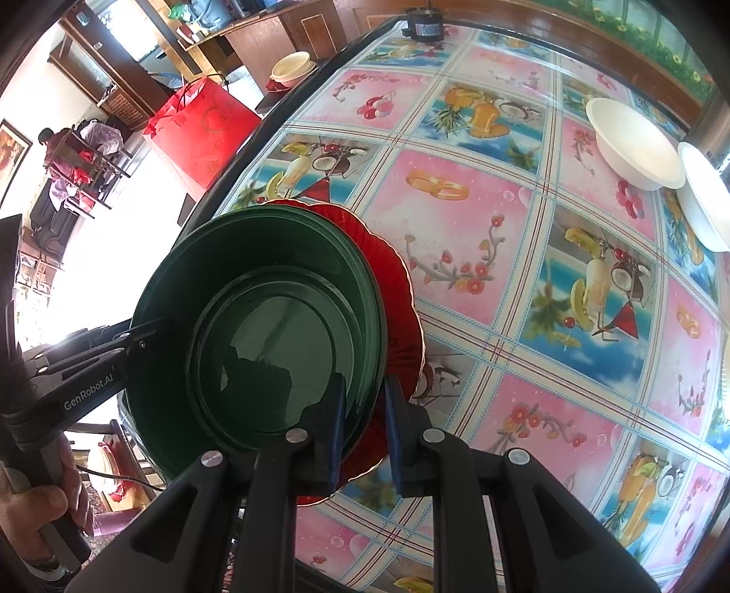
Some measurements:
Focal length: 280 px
Is the point at 156,331 nearer the camera than the point at 479,257, or is it the reverse? Tell me briefly.
The point at 156,331 is nearer.
What's the spatial distance between the point at 513,297 and the point at 583,284? Tell me briefly.
0.064 meters
How big is the depth gap between the point at 583,284 and the point at 171,450? Tell me briefly.
Depth difference is 0.032 meters.
Report the depth value at the point at 551,435. Tell me briefly.
It's about 0.145 meters away.
If you measured straight from the point at 171,450 to the point at 281,345 with a ruler, what would you get? Tell me briefly.
Somewhere around 0.106 meters.
Checking: how far is the point at 513,297 from my camera right now? Tell me briefly.
Depth: 0.175 meters.
